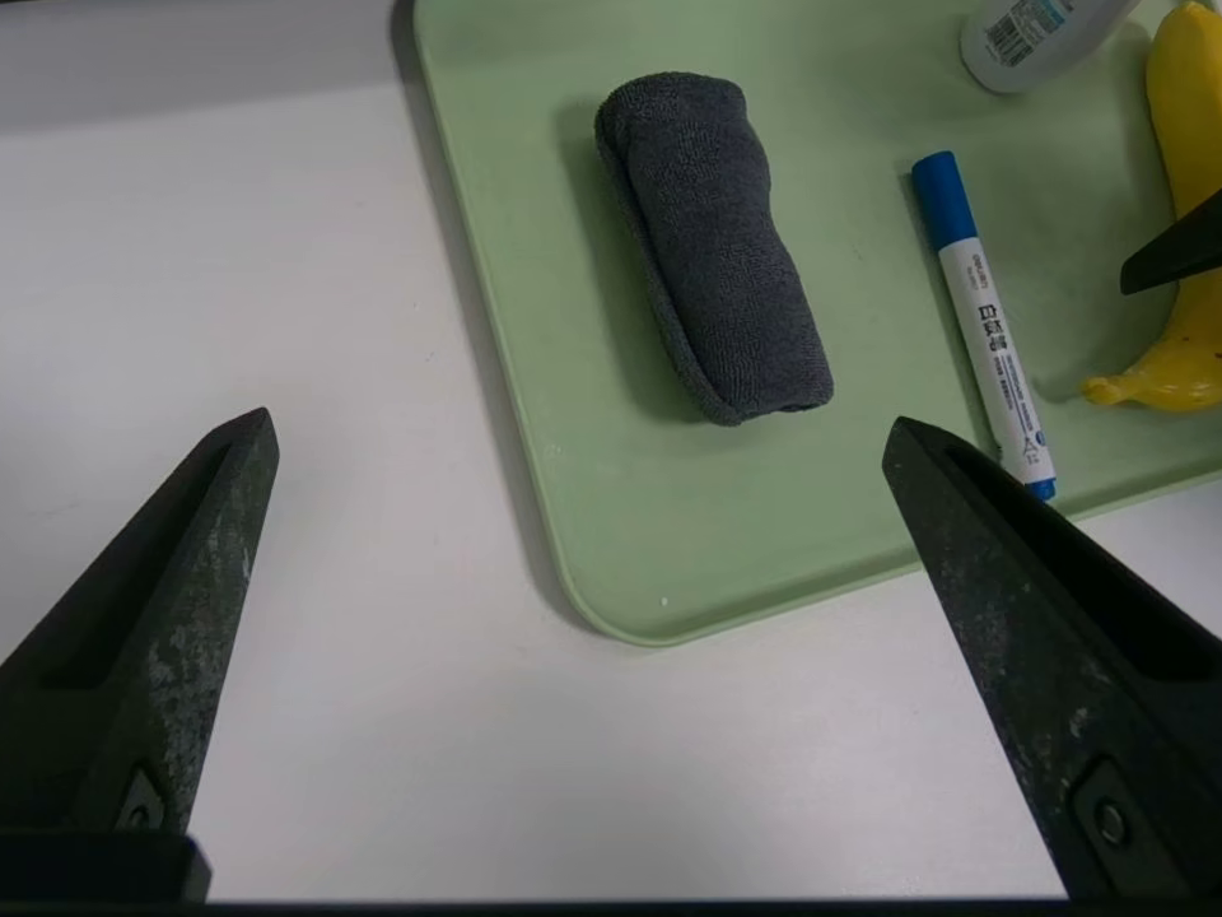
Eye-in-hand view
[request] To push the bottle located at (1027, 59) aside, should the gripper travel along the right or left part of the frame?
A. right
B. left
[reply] A
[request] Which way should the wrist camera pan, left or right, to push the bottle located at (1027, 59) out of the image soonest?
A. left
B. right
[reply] A
